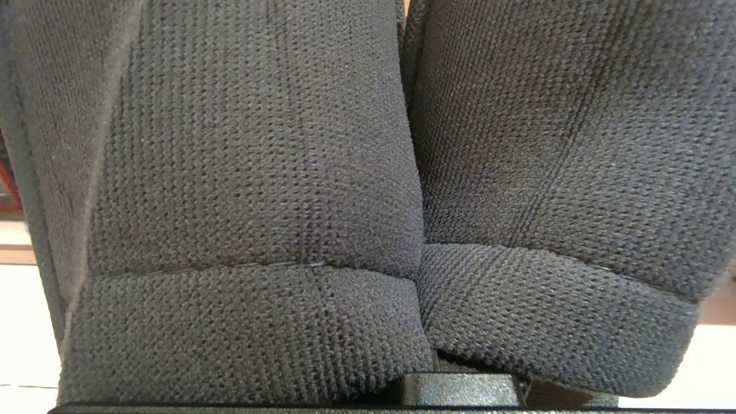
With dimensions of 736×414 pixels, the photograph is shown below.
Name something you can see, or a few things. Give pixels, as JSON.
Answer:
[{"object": "slippers", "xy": [368, 190]}]

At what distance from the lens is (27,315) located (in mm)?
767

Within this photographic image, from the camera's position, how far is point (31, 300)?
2.592 feet

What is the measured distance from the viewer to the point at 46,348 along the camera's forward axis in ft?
2.36

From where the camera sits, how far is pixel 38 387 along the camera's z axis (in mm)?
671
